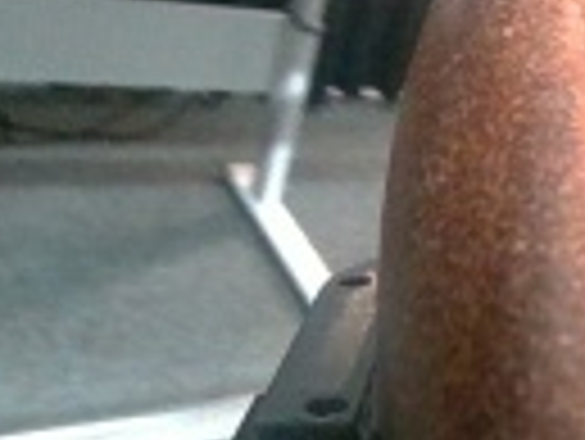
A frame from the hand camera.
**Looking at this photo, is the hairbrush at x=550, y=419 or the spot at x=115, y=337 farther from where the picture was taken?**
The spot at x=115, y=337 is further away.

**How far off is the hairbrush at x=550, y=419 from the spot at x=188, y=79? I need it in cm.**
That's roughly 174.1 cm.

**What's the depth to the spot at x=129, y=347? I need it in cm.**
156.1 cm or so.

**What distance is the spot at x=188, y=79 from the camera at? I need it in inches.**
That's 69.9 in.

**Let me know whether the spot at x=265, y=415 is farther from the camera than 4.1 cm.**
yes

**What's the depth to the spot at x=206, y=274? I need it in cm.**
I'd estimate 175.5 cm.

